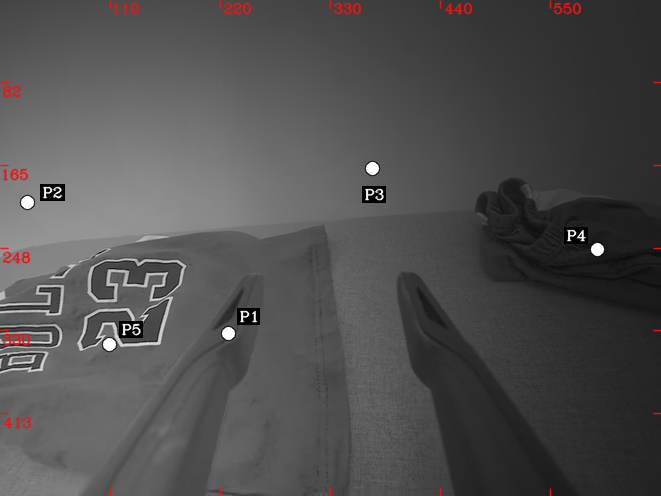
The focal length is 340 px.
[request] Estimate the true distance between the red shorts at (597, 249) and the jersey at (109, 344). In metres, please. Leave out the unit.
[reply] 0.358
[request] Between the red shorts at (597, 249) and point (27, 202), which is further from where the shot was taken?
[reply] point (27, 202)
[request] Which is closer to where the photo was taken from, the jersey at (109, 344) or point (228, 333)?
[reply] point (228, 333)
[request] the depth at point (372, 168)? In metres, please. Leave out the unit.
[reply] 0.556
